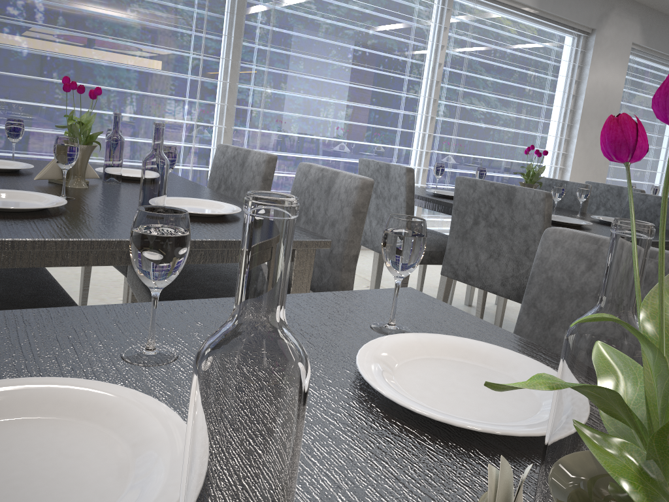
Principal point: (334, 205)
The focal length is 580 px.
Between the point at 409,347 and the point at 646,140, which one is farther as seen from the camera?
the point at 409,347

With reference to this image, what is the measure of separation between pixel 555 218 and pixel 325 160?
2.27m

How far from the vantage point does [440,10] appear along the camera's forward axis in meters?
4.56

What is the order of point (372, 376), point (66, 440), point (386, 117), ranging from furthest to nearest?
point (386, 117)
point (372, 376)
point (66, 440)

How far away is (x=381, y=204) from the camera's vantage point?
2.39 metres

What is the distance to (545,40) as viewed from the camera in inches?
210

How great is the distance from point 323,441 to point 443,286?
70.2 inches

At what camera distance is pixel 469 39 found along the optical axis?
469 cm

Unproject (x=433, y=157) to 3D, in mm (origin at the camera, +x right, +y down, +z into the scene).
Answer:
(830, -405, 4843)

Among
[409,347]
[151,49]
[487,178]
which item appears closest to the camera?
[409,347]

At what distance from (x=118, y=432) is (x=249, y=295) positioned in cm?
23

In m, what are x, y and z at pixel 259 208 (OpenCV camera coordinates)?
(-0.03, 0.00, 0.24)

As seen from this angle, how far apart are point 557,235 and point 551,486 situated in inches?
28.4

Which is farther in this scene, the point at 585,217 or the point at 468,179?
the point at 585,217

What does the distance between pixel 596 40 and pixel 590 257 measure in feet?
17.6

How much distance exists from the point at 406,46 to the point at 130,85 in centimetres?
212

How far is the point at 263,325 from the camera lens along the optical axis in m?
0.24

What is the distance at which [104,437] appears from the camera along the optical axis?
40 centimetres

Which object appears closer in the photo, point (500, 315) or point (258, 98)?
point (500, 315)

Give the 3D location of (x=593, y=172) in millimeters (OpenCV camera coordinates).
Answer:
(2619, -336, 5841)

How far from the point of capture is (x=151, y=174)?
1.12 m

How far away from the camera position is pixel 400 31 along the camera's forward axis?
443 centimetres

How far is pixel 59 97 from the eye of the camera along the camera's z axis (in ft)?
10.6
